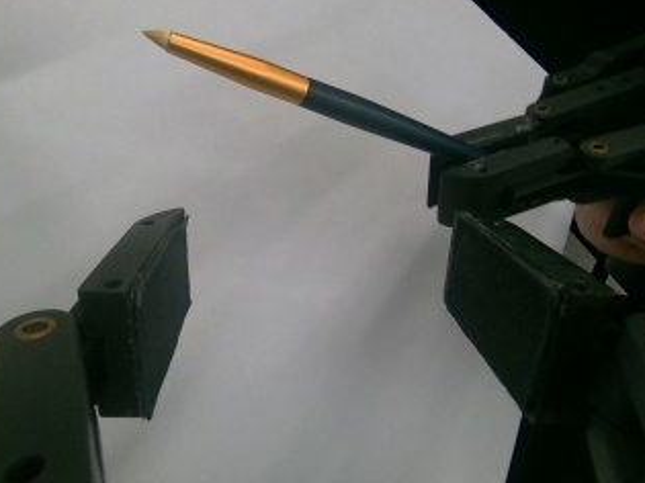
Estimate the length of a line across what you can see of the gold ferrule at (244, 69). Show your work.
Actual span ≈ 3.4 cm
Edges: (169, 43), (306, 91)
Apparent span = sqrt((306 - 169)^2 + (91 - 43)^2) = 145 px
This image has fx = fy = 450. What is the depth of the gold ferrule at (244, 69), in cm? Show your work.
Depth = focal length * actual span / apparent span = 450 * 3.4 / 145 = 10.6 cm
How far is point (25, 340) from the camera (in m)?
0.07
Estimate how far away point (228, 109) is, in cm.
23.0
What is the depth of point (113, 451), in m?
0.14
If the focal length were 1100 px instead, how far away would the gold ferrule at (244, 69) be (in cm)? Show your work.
Depth = focal length * actual span / apparent span = 1100 * 3.4 / 145 = 25.8 cm
